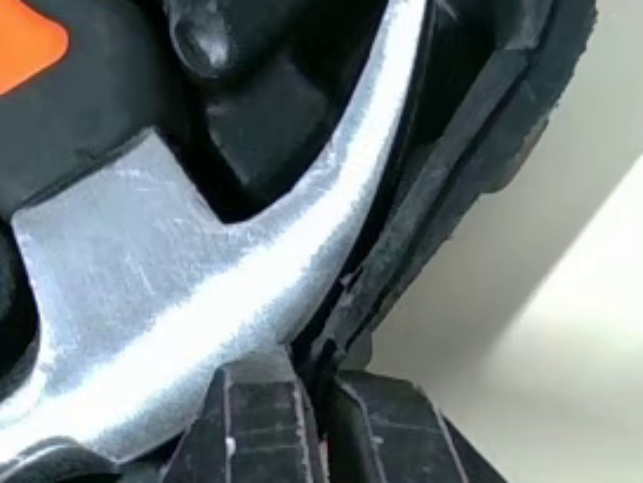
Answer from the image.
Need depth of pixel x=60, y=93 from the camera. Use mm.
117
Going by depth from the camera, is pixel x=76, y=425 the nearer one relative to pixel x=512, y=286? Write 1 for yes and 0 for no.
1
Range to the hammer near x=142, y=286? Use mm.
110
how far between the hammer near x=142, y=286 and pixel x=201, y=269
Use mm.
7
